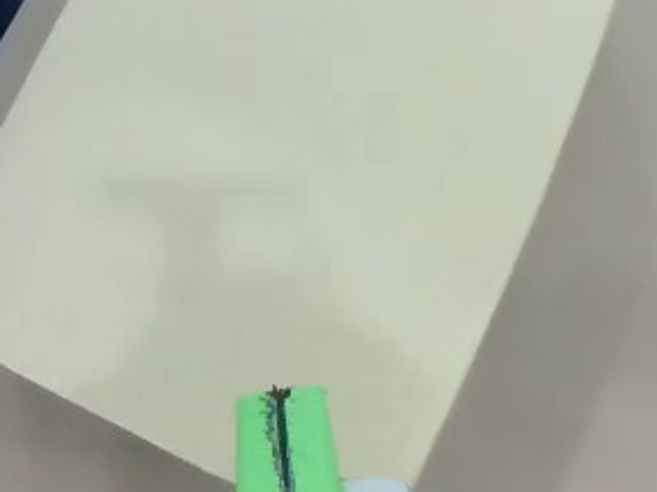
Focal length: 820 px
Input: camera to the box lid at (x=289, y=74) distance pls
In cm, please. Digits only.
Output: 33.2
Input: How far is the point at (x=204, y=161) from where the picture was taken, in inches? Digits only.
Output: 12.8
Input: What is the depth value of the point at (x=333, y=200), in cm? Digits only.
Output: 33.0
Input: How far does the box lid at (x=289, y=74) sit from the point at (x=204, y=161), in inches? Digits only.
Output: 2.0
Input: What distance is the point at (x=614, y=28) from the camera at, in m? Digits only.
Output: 0.464
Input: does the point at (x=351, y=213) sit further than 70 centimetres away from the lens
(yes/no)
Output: no
